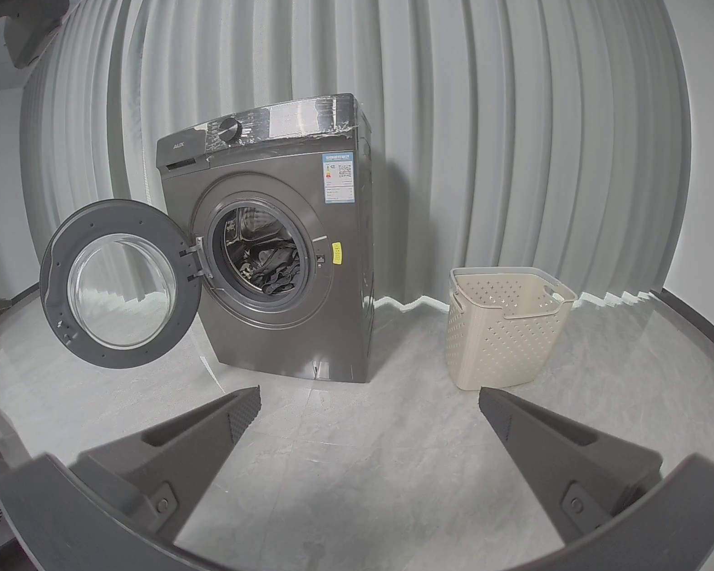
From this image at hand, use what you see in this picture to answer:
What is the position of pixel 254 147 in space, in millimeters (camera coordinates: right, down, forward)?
(-240, -316, 472)

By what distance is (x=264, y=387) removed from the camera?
0.792 meters

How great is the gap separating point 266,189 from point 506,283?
0.853 m

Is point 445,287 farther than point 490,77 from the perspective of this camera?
Yes

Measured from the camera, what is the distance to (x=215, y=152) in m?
0.485

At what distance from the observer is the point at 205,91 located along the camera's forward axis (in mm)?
820

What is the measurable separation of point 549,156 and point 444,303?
2.960ft

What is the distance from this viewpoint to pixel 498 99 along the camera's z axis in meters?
0.724

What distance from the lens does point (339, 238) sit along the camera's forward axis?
1.818ft

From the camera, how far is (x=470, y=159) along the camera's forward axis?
0.877 meters

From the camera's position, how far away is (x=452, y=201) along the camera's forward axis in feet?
3.221

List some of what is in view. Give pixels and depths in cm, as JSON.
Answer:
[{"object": "basket", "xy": [504, 323], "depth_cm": 57.9}]

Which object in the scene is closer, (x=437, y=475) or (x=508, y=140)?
(x=437, y=475)

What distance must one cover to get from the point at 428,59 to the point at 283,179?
87.1 centimetres

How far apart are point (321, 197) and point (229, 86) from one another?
36.69 inches

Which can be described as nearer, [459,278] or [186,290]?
[186,290]

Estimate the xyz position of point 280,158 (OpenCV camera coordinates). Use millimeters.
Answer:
(-176, -287, 481)

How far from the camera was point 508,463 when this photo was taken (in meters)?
0.479
